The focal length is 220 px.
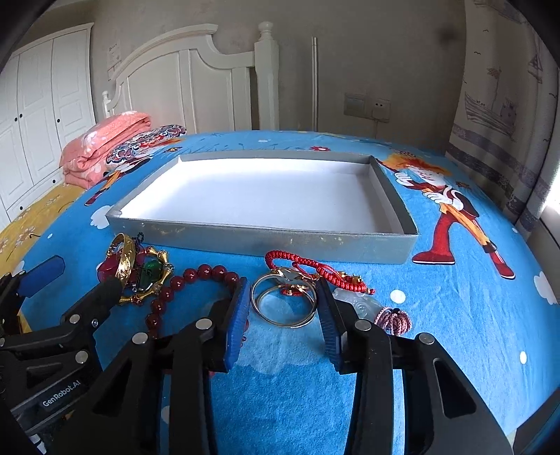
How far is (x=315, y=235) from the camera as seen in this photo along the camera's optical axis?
5.81 inches

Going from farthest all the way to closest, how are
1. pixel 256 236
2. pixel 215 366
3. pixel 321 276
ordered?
pixel 256 236, pixel 321 276, pixel 215 366

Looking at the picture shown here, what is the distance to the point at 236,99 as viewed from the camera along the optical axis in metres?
0.792

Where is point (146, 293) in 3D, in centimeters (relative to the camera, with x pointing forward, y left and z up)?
(13.7, 10.3, -4.7)

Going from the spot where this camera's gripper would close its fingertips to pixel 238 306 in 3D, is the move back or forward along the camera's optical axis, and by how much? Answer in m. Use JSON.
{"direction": "back", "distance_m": 0.041}

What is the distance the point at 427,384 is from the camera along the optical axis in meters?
0.040

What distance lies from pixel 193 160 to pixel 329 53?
2.277ft

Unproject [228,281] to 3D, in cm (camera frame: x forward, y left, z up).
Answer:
(14.5, 3.7, -3.5)

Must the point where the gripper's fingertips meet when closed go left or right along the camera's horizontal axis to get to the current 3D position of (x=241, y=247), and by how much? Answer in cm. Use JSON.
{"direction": "left", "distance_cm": 3.2}

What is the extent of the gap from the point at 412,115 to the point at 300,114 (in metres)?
0.449

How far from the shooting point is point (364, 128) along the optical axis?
28.24 inches

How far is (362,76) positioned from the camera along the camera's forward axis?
59.7cm

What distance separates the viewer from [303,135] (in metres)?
0.466

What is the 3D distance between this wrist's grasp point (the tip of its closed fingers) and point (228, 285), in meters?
0.042

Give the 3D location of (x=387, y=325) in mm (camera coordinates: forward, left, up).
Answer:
(98, -57, -50)

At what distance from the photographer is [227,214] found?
21.8 centimetres

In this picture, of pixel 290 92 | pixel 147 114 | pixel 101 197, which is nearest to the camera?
pixel 101 197

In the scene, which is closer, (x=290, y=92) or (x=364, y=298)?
(x=364, y=298)

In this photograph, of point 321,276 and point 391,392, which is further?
point 321,276

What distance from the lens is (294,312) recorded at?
5.26 inches

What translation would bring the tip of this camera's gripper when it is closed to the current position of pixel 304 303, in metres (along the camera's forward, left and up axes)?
(0.010, -0.014, -0.012)

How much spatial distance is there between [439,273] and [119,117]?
141.2 cm

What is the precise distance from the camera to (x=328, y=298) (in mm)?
92

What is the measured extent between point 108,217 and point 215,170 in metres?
0.165

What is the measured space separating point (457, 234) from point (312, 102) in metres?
0.671

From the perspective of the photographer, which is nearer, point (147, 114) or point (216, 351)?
point (216, 351)

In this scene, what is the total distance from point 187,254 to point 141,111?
1399 millimetres
